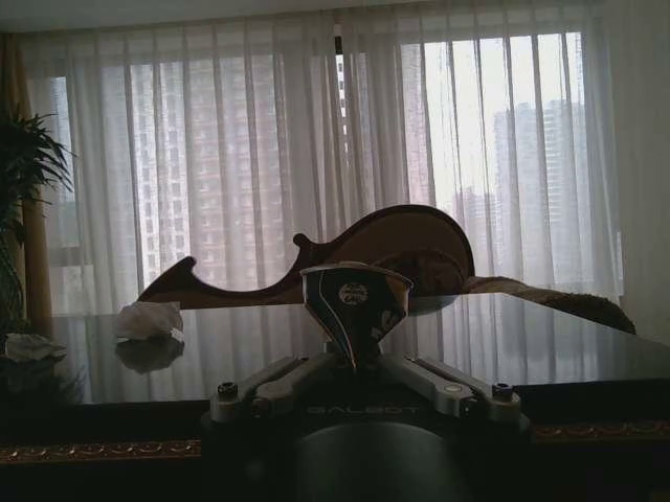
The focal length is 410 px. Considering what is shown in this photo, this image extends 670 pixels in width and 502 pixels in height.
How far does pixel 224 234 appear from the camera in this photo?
8.308 ft

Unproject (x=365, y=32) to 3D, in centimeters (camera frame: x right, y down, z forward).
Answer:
(22.1, -137.1, 252.4)

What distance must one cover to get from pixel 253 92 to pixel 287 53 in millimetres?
317

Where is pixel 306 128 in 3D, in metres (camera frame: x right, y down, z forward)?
(-0.148, -0.775, 2.523)

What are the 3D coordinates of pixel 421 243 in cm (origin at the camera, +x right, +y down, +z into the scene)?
(41.0, -4.7, 184.4)

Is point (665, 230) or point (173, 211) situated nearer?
point (665, 230)

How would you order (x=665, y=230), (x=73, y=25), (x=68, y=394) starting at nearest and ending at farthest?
(x=68, y=394)
(x=665, y=230)
(x=73, y=25)

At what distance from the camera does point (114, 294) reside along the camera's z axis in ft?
8.382

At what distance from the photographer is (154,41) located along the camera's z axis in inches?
99.68

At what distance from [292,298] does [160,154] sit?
1408 mm

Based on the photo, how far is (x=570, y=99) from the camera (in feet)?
8.150

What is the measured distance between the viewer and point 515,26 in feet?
8.172

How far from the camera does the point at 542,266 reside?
2.473m

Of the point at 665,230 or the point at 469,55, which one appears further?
the point at 469,55

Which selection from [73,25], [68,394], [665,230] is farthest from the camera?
[73,25]

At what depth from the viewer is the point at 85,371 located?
364 millimetres

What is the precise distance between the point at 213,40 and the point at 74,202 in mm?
1338

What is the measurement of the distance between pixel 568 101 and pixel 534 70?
28.6 centimetres

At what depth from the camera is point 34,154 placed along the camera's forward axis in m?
2.026

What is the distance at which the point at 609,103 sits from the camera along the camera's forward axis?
2.460 metres

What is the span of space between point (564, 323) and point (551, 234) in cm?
231.1

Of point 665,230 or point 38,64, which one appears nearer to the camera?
point 665,230

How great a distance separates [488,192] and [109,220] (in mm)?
2359
